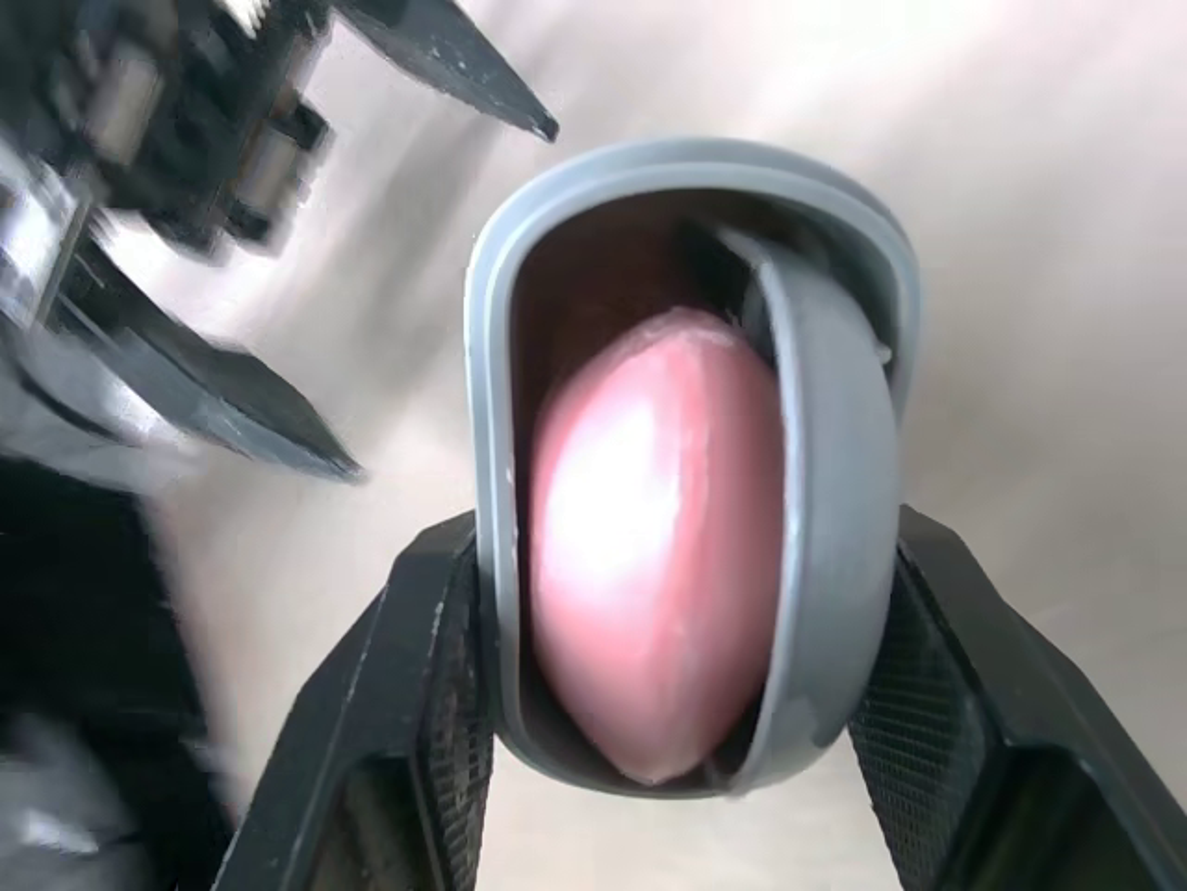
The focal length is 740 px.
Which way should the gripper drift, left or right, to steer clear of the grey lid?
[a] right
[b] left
b
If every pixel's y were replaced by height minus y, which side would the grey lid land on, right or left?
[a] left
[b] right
b
